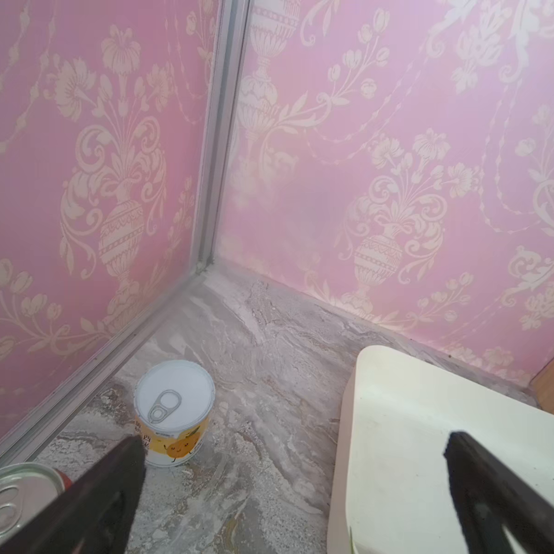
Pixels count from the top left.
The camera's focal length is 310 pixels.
The yellow can measures 6.5 cm across.
The yellow can appears at a camera distance of 31.0 cm.
